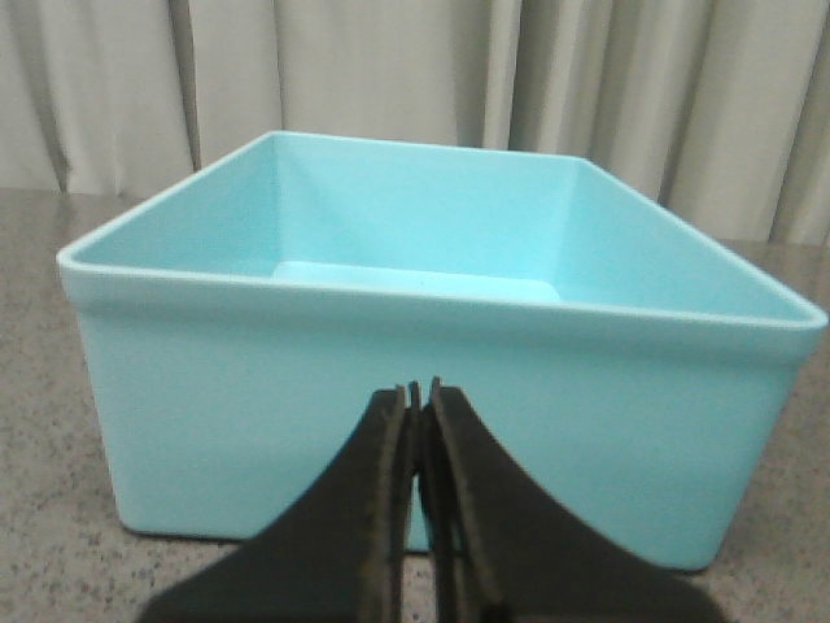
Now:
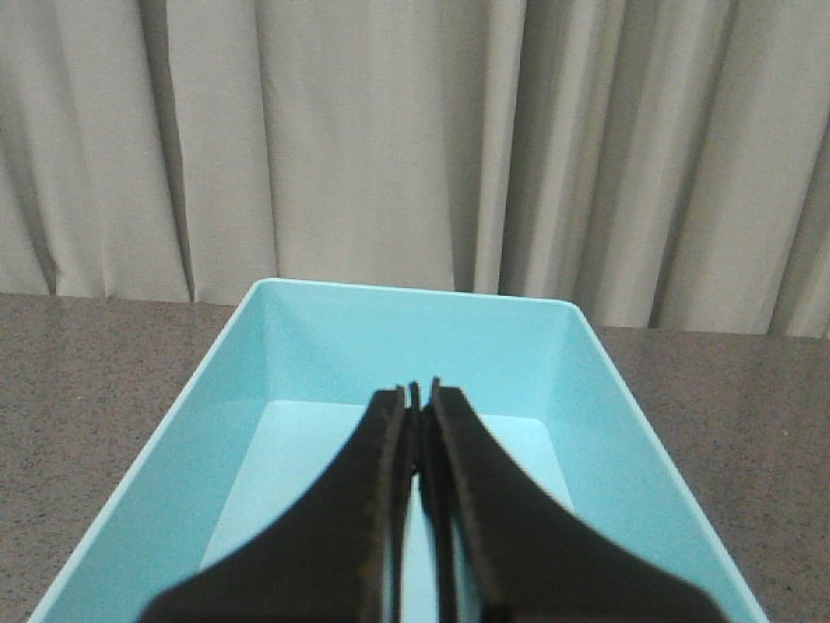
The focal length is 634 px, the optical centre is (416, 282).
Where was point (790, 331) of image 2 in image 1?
[791, 239]
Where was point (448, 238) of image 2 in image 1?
[454, 137]
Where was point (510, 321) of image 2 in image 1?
[519, 177]
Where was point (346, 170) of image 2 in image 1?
[355, 65]
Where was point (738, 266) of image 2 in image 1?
[740, 170]
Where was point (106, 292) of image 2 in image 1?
[117, 189]
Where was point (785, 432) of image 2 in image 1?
hidden
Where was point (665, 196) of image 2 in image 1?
[668, 96]
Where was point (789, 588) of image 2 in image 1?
[798, 394]
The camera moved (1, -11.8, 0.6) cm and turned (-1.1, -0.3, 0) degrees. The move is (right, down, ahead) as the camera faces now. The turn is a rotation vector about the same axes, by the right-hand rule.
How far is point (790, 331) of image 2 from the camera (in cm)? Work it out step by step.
Same point in image 1: (791, 239)
Lens distortion: small
Corrected for the turn = (791, 239) rotated by (1.1, 0.3, 0) degrees = (796, 227)
Parallax in y = 227 - 331 = -104 px
Pixels from centre = 227 - 282 = -55 px
Depth = (focal length * move down - pixels from centre * move ahead) / parallax = (634 * (-11.8) - (-55) * 0.6) / (-104) = (-7481.2 - (-33)) / (-104) = -7448.2 / (-104) = 71.6 cm
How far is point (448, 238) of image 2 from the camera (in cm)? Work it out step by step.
Same point in image 1: (454, 137)
Lens distortion: small
Corrected for the turn = (454, 137) rotated by (1.1, 0.3, 0) degrees = (458, 124)
Parallax in y = 124 - 238 = -114 px
Pixels from centre = 124 - 282 = -158 px
Depth = (focal length * move down - pixels from centre * move ahead) / parallax = (634 * (-11.8) - (-158) * 0.6) / (-114) = (-7481.2 - (-94.8)) / (-114) = -7386.4 / (-114) = 64.8 cm
